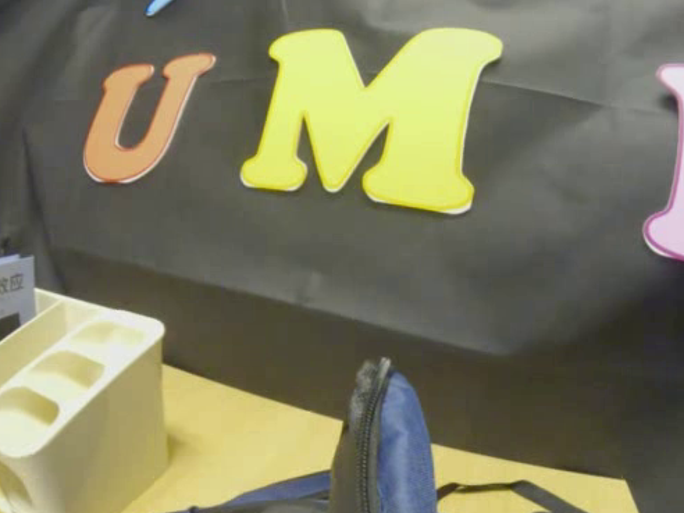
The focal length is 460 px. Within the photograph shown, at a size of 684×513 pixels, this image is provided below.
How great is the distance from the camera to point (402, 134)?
2.012 ft

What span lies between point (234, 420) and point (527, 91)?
686mm

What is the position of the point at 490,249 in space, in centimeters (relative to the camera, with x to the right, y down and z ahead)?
(19.0, -1.4, 55.7)

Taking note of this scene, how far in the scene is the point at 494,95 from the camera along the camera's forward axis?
1.835ft

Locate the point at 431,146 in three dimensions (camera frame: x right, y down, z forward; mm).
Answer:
(117, -177, 595)

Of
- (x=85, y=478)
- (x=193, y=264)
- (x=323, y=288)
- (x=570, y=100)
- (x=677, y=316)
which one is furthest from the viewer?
(x=193, y=264)

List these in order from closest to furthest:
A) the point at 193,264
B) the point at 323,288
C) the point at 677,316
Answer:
the point at 677,316
the point at 323,288
the point at 193,264

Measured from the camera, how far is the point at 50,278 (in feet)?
2.991

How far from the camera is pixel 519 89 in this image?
1.789ft

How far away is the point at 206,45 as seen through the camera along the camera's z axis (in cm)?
76.6

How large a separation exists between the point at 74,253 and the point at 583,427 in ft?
3.448

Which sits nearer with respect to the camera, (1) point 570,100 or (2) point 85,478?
(2) point 85,478

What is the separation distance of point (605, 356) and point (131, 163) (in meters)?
0.914

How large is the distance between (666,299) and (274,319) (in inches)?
22.15

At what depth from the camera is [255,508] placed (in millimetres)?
369

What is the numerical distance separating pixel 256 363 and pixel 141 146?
0.538 meters

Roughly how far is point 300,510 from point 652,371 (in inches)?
19.14

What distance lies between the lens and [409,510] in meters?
0.109

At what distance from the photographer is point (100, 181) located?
0.841 meters

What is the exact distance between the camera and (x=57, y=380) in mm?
393

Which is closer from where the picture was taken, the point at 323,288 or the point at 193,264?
the point at 323,288

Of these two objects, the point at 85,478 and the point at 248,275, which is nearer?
the point at 85,478

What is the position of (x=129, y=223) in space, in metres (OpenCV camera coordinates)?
(-0.417, -0.093, 0.805)
